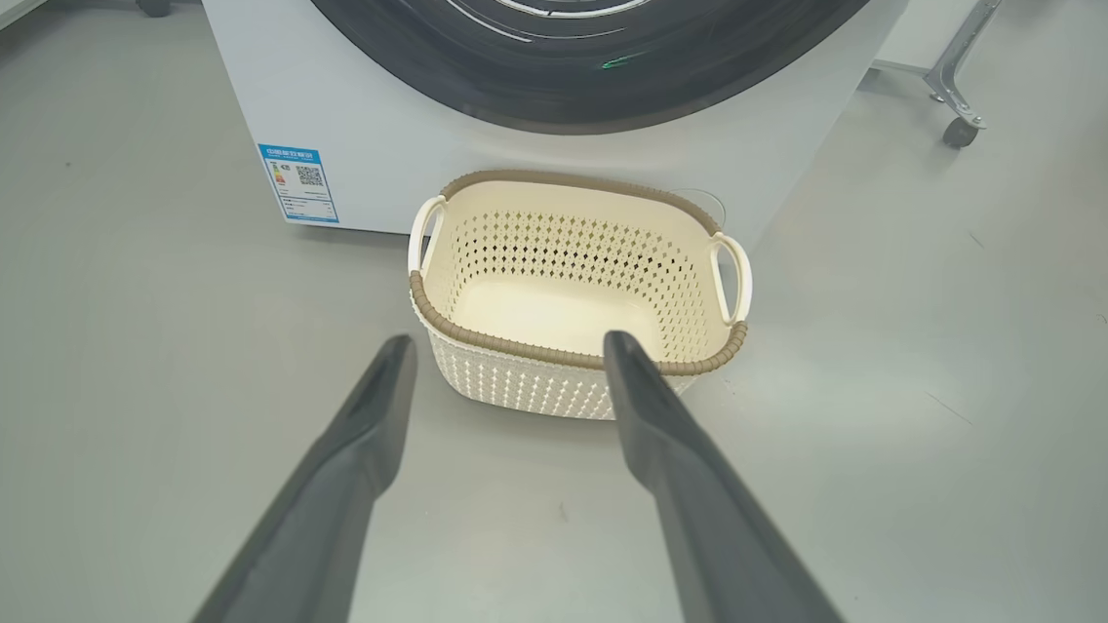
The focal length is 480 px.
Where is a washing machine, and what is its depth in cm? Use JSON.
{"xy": [634, 51], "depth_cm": 35.2}
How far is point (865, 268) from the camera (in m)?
0.630
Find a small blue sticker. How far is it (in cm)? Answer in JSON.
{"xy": [292, 163], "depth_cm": 50.5}
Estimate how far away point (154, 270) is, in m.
0.513
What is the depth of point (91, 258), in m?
0.514
